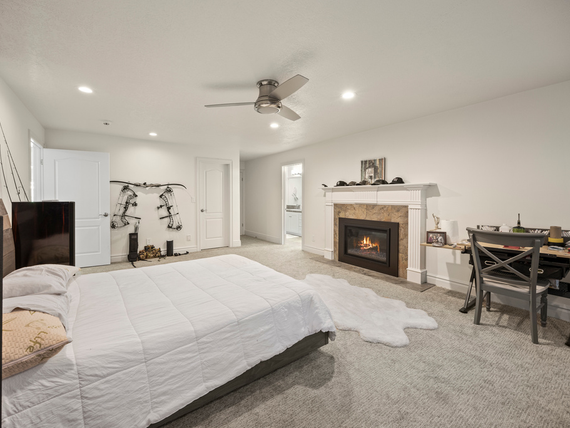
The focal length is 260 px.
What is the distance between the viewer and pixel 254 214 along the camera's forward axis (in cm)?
807

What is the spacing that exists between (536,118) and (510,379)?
274cm

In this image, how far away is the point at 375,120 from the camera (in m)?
4.04

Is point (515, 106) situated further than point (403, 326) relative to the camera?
Yes

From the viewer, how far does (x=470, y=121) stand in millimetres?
3486

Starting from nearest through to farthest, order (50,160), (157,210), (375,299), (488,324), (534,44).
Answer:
1. (534,44)
2. (488,324)
3. (375,299)
4. (50,160)
5. (157,210)

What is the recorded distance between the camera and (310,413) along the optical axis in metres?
1.54

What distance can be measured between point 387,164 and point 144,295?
13.2 feet

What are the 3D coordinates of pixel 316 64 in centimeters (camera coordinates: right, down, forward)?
(28, -133, 236)

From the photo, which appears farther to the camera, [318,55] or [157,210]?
[157,210]

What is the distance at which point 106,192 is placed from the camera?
4614 mm

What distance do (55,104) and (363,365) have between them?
14.6 feet

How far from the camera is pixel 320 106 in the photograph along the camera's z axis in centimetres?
343

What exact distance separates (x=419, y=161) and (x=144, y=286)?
3.95 m

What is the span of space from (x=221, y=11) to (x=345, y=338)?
269 cm

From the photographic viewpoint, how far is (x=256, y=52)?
2.16 meters

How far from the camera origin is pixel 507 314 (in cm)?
295

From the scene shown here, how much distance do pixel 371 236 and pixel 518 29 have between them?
3269 millimetres

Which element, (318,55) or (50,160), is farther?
(50,160)

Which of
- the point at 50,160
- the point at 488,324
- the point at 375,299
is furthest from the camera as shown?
the point at 50,160

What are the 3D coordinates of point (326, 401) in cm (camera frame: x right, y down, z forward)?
(26, 116, 164)

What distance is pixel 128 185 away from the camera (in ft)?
16.8

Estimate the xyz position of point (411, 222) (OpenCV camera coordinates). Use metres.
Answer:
(1.89, 0.12, 4.02)
